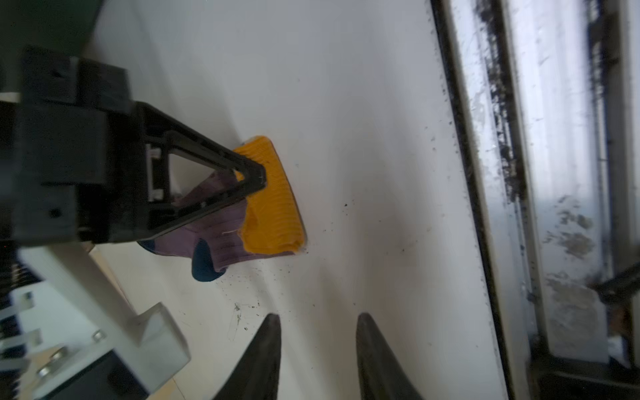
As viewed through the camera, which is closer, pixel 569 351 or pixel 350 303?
pixel 569 351

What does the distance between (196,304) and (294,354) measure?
182 millimetres

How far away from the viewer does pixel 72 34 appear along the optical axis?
224 mm

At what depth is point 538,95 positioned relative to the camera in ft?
0.307

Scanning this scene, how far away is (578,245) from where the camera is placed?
103 mm

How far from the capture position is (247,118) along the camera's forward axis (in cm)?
17.3

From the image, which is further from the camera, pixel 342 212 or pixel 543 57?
pixel 342 212

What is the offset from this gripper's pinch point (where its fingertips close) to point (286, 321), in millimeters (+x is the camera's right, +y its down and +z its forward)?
(-35, 71, 145)

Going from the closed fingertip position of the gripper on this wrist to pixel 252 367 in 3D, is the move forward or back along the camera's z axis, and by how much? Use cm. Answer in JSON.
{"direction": "back", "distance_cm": 2.9}

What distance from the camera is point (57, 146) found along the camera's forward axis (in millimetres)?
77

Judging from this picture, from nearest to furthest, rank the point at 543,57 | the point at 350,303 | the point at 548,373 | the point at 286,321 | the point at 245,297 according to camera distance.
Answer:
1. the point at 543,57
2. the point at 548,373
3. the point at 350,303
4. the point at 286,321
5. the point at 245,297

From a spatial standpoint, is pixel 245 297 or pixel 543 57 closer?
pixel 543 57

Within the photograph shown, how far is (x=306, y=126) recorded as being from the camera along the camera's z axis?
15.1 centimetres

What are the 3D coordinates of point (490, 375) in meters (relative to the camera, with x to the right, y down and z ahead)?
(0.115, 0.110, 0.150)

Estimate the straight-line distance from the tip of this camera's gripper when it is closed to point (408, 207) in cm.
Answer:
8.4

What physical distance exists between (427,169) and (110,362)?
177mm

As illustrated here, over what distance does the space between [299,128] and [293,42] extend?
0.047 metres

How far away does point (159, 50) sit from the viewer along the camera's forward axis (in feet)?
0.635

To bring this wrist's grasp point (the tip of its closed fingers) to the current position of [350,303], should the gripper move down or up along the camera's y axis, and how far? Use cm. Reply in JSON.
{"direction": "down", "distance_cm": 2.9}

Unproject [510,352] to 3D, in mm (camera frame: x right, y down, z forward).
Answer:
(117, 87, 136)

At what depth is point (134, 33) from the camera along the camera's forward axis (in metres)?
0.202

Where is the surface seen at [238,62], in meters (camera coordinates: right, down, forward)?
(-0.058, -0.092, 0.159)

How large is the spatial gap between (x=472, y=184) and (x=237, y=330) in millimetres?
321

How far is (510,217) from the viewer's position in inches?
4.45

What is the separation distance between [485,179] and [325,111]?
0.312 feet

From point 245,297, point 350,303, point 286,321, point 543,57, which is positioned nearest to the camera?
point 543,57
